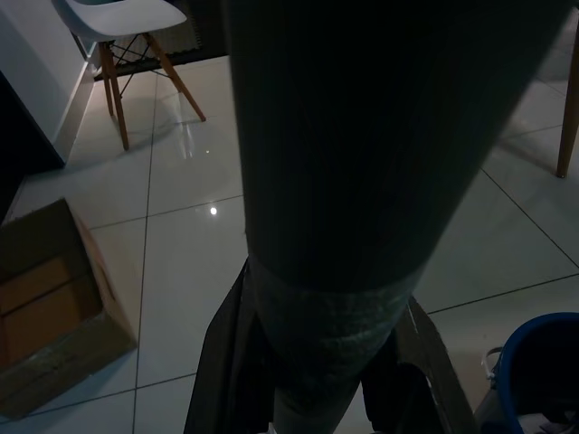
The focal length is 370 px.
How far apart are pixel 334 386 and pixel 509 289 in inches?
37.82

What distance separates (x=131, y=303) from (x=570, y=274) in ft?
3.610

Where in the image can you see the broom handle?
(335, 181)

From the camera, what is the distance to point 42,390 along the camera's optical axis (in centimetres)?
76.5

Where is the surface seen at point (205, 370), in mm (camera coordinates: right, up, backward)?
(-15, -27, -64)

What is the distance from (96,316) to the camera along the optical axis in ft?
2.385

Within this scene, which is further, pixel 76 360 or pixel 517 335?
pixel 76 360

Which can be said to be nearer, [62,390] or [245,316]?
[245,316]

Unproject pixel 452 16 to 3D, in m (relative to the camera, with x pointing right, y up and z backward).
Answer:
(0.018, 0.022, -0.039)

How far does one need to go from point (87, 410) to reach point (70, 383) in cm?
7.2

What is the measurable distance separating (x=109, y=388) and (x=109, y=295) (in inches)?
8.06

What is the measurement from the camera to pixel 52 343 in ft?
2.296

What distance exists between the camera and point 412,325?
0.233 feet

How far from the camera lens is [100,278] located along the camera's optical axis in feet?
2.767

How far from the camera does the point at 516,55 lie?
4.2 cm

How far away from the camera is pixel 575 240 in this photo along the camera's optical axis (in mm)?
945

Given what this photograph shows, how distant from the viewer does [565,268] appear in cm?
89.3

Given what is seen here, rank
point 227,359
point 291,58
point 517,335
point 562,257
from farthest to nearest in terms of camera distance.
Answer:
point 562,257 > point 517,335 > point 227,359 > point 291,58
